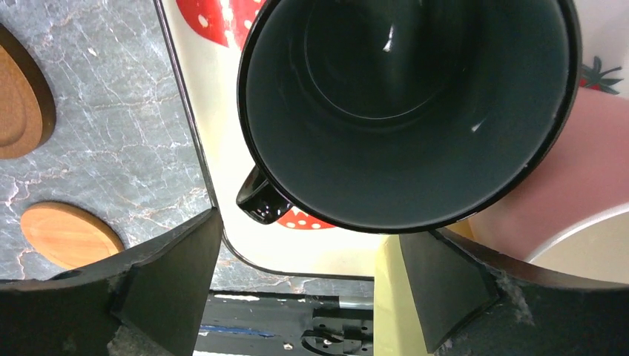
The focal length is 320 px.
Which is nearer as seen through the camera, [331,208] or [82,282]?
[82,282]

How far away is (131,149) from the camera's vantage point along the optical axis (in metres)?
0.223

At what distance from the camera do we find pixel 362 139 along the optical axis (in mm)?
140

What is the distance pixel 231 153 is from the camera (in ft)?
0.661

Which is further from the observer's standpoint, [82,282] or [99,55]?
[99,55]

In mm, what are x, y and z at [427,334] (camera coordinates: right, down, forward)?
(41, 55, 114)

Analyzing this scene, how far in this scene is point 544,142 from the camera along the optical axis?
8.3 centimetres

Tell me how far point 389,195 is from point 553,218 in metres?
0.047

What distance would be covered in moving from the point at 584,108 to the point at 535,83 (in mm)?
51

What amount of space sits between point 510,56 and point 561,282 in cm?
6.8

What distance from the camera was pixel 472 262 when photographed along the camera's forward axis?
0.083 meters

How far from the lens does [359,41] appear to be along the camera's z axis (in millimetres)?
148

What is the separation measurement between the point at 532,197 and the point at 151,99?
203 mm

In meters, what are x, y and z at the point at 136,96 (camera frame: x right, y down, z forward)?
(-0.110, -0.052, 0.198)

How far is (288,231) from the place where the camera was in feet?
0.801

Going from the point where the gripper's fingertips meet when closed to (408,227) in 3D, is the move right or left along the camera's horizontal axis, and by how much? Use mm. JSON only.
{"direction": "right", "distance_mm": 31}

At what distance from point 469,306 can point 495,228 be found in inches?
1.57

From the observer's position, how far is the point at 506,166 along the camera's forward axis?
0.090m

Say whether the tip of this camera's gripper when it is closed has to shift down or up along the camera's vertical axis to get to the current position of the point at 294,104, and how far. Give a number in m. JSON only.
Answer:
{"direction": "up", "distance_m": 0.047}

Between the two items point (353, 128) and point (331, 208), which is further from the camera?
point (353, 128)

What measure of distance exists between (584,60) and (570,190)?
0.342 ft

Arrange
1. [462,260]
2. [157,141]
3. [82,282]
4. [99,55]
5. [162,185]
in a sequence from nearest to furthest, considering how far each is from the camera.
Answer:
[82,282] < [462,260] < [99,55] < [157,141] < [162,185]

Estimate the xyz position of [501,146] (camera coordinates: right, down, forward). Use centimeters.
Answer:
(5.6, -1.0, 9.5)

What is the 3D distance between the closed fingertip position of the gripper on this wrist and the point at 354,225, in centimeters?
5.1

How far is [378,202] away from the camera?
10.8cm

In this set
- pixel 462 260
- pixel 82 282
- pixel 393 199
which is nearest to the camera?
pixel 82 282

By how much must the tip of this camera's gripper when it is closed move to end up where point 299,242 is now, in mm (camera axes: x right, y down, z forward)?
(-9, 33, 100)
